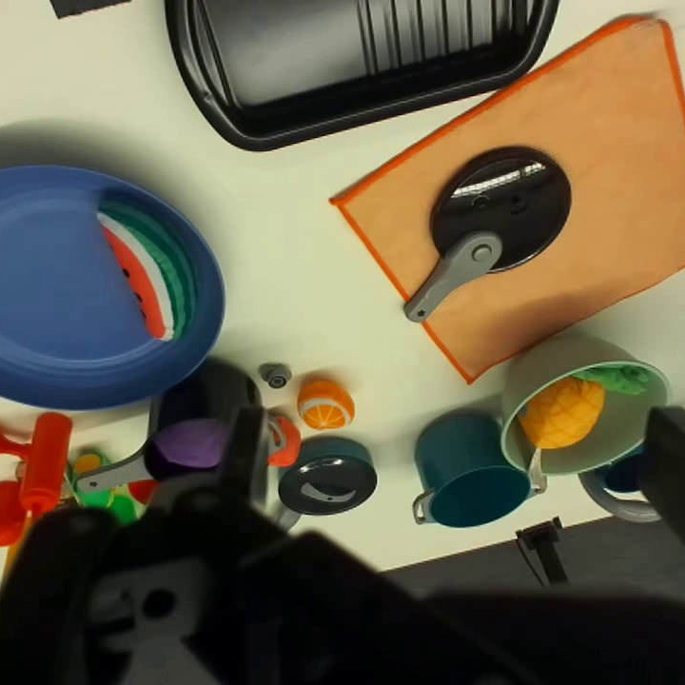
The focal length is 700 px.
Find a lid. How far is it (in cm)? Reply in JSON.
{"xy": [502, 200], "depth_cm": 58.6}
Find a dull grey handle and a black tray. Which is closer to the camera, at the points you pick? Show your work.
Dull grey handle: at (452, 277), depth ≈ 62.6 cm
Black tray: at (314, 57), depth ≈ 49.3 cm
Depths: 49.3 < 62.6
Closer: black tray
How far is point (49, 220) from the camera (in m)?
0.548
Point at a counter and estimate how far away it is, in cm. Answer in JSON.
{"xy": [284, 239], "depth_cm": 59.5}
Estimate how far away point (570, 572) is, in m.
1.067
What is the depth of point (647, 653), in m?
0.085
